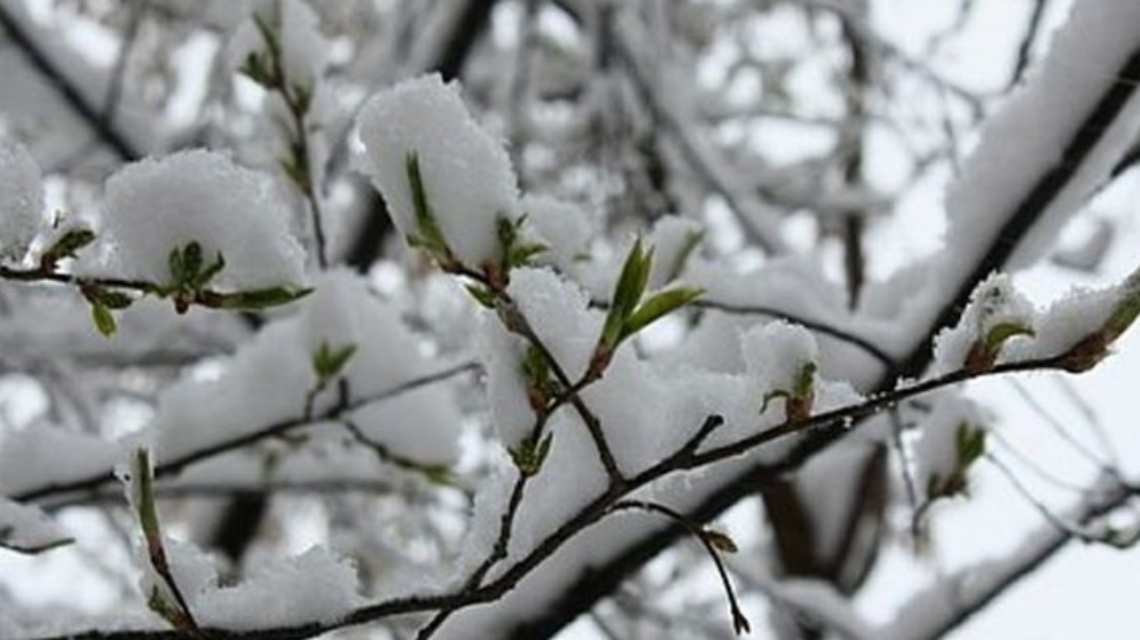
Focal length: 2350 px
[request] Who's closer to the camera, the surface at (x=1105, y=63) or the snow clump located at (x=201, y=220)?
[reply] It looks like the snow clump located at (x=201, y=220) is nearer.
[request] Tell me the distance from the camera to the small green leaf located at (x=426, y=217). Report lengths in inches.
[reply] Close to 22.7 in.
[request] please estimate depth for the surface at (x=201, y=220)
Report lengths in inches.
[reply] 23.8 in or so.
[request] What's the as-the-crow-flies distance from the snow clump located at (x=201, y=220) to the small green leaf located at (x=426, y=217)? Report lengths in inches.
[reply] The distance is about 2.7 in.
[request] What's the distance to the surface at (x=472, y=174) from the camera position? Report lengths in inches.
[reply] Approximately 22.9 in.
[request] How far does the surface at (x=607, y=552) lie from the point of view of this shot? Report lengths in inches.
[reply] Approximately 31.5 in.
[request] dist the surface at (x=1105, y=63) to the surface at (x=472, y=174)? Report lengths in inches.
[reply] ~10.5 in
